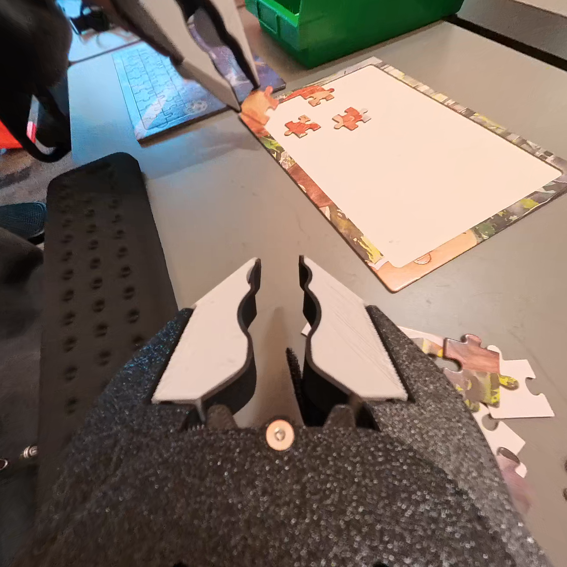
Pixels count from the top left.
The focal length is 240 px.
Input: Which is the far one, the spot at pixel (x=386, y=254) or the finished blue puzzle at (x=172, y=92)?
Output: The finished blue puzzle at (x=172, y=92)
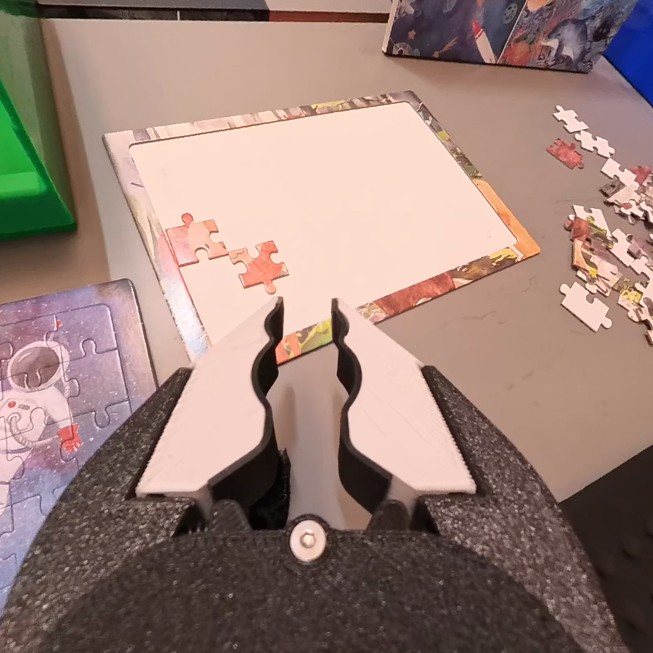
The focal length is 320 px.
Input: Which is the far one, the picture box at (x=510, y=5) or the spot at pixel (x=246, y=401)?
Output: The picture box at (x=510, y=5)
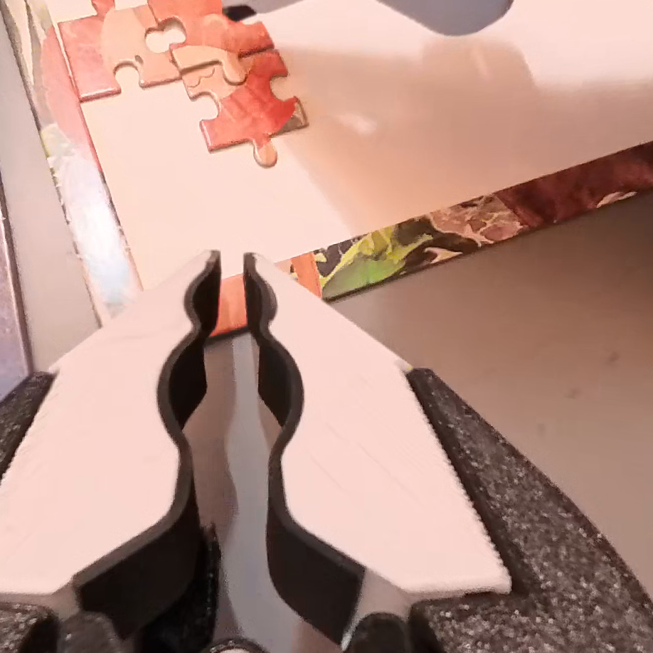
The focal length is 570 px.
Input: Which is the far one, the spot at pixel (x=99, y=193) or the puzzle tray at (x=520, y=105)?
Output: The puzzle tray at (x=520, y=105)
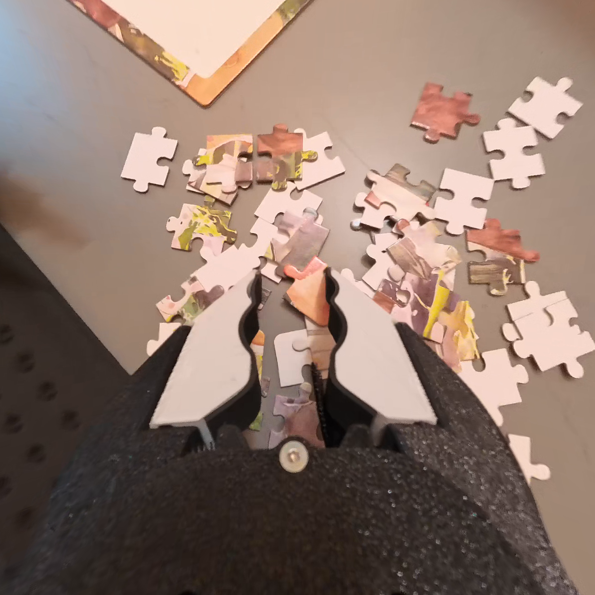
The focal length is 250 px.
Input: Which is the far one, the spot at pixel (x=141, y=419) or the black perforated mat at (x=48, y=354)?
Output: The black perforated mat at (x=48, y=354)
